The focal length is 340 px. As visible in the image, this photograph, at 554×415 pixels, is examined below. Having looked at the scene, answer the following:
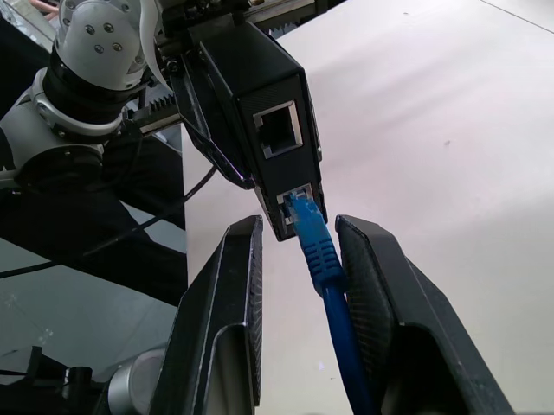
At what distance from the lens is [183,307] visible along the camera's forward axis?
6.6 centimetres

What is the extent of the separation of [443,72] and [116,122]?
29.3 cm

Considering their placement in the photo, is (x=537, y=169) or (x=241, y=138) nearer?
(x=241, y=138)

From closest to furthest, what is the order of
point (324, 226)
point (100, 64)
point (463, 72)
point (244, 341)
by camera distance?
1. point (244, 341)
2. point (324, 226)
3. point (100, 64)
4. point (463, 72)

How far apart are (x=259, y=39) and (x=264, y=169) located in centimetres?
4.0

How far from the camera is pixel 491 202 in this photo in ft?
0.74

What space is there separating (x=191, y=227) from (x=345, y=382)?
258 millimetres

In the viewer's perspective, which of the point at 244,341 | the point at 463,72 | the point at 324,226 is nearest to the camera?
the point at 244,341

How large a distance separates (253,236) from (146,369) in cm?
35.1

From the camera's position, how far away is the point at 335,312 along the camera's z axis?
0.08 meters

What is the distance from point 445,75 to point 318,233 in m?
0.30

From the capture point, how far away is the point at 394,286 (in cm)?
6.3

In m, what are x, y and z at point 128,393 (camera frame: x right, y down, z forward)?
(-0.145, 0.188, 0.341)

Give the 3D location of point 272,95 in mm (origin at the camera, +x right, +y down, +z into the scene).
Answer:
(0, -29, 89)

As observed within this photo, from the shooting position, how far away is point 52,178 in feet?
0.78

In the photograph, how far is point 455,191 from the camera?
0.797 feet

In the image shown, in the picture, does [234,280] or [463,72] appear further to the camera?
[463,72]

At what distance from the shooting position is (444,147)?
270mm

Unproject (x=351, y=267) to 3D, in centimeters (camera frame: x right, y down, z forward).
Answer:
(1.9, 1.4, 8.1)

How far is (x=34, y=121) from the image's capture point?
22.2 cm

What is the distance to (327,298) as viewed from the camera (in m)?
0.08

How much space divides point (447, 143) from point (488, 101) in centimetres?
5.3

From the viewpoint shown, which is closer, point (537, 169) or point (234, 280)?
point (234, 280)
